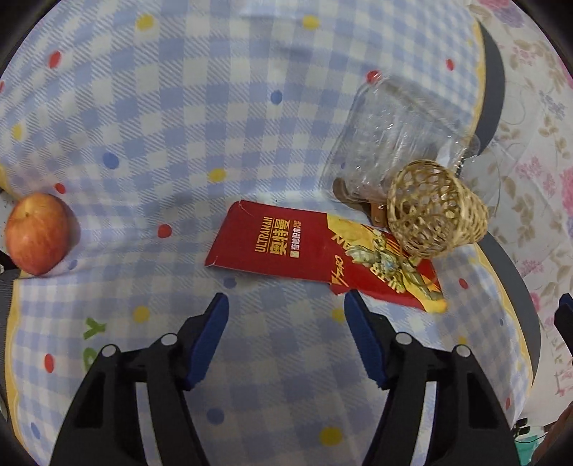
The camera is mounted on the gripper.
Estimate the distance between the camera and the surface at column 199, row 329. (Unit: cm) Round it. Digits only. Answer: 8
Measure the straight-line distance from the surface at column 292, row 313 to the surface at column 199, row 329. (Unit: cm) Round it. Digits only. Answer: 7
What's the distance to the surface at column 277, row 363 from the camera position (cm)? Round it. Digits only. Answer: 11
